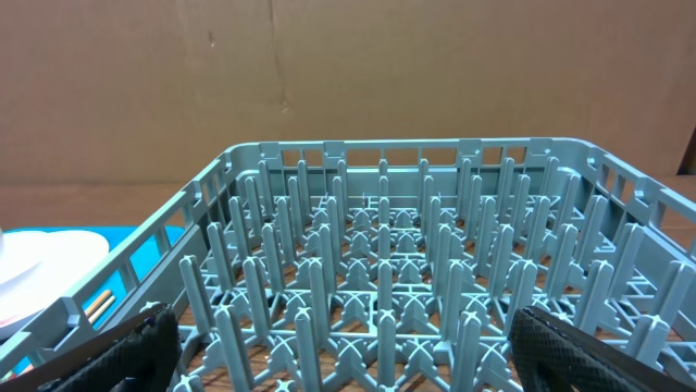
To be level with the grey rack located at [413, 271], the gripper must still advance 22.9 centimetres.
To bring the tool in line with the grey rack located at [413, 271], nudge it right.
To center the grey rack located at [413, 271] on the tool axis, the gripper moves 7.0 centimetres right and 15.4 centimetres down.
